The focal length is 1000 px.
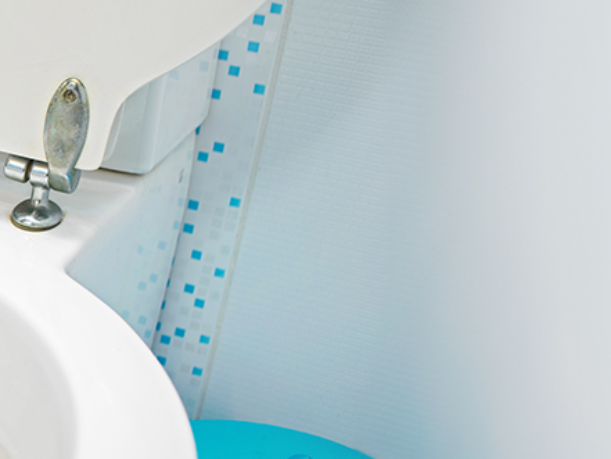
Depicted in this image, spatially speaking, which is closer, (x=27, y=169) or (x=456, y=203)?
(x=27, y=169)

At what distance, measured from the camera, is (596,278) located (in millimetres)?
602

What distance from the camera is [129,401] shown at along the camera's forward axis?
0.48 meters

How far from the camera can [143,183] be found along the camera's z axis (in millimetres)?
760

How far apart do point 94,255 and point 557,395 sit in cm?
31

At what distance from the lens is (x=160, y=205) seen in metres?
0.84

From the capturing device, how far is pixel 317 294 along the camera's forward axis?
0.96 m

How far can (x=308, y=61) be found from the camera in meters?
0.85

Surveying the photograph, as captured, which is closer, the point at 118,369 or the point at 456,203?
the point at 118,369

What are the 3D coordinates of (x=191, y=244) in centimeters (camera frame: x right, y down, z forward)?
(-11, 1, 96)

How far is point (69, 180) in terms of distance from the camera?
2.15 feet

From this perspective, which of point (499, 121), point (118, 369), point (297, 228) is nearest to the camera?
point (118, 369)

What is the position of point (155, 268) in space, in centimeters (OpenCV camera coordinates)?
(-14, 4, 90)

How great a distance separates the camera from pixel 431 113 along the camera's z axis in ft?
2.77

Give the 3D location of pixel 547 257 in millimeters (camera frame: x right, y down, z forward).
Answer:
(152, 18, 680)

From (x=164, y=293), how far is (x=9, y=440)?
17.8 inches

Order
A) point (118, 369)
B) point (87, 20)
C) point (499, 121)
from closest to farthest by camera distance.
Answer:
point (118, 369) < point (87, 20) < point (499, 121)

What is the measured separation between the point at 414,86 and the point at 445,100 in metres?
0.03

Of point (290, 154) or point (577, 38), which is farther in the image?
point (290, 154)

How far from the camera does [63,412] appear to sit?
1.56 feet

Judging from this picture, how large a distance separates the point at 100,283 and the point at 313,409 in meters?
0.37

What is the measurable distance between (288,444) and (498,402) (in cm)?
30

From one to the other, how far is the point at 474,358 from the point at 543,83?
0.68ft
